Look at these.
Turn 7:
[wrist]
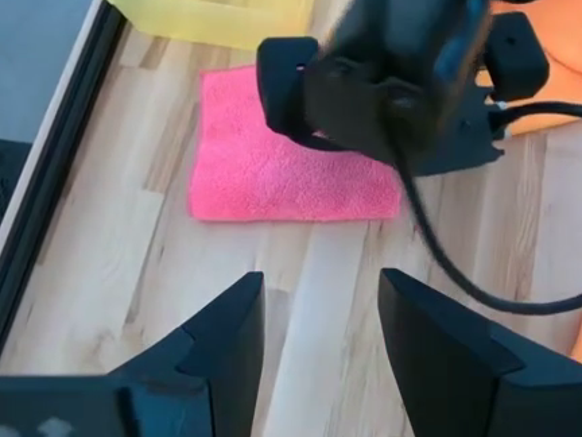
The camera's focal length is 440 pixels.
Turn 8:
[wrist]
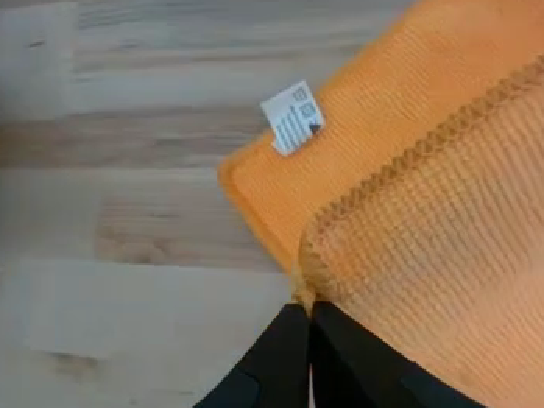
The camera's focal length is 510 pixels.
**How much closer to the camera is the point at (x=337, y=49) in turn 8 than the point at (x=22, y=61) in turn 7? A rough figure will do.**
1221 mm

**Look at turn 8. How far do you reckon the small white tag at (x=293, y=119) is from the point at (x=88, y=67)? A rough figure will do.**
113 mm

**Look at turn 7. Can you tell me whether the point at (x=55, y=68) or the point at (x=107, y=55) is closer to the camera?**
The point at (x=107, y=55)

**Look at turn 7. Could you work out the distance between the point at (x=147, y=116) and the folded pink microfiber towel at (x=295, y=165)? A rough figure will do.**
147 mm

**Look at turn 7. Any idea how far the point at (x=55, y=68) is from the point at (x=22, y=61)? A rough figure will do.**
133 mm

